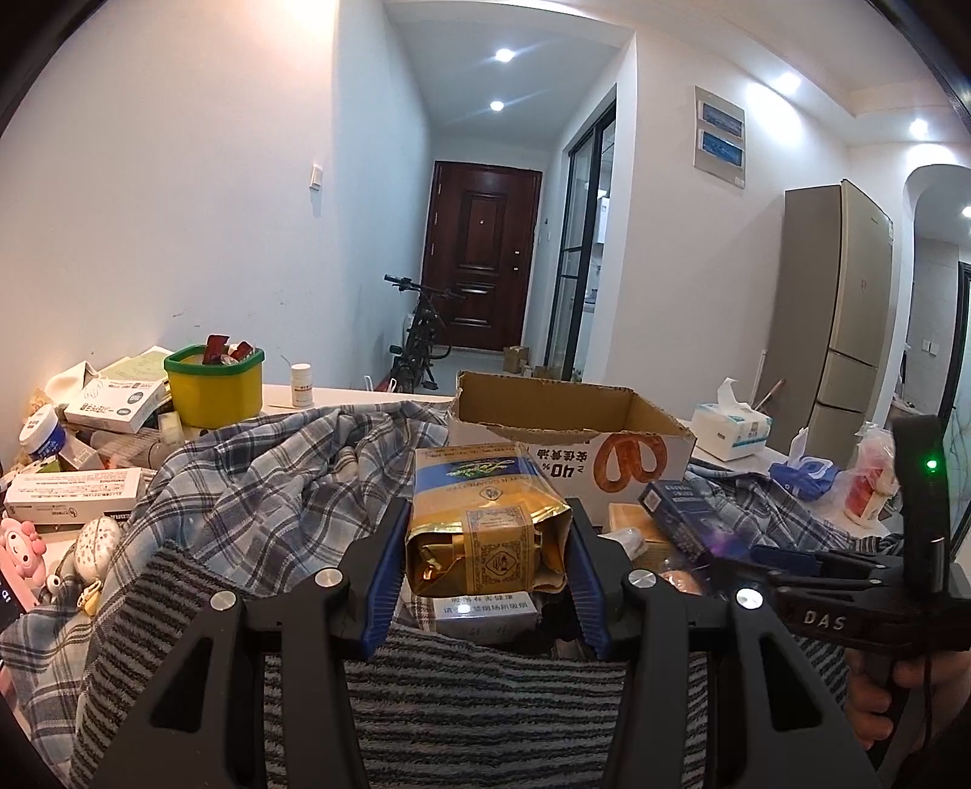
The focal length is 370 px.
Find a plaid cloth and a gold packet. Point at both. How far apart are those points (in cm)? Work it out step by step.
Plaid cloth: pixel (274, 480), depth ≈ 28.1 cm
Gold packet: pixel (486, 522), depth ≈ 9.9 cm
Difference across the image ≈ 18.5 cm
Depth difference = 28.1 - 9.9 = 18.2 cm
Straight-line distance = sqrt(difference across the image^2 + depth difference^2) = sqrt(18.5^2 + 18.2^2) = 26.0 cm
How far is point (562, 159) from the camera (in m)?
2.796
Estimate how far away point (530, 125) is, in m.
2.735
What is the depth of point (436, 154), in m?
3.410
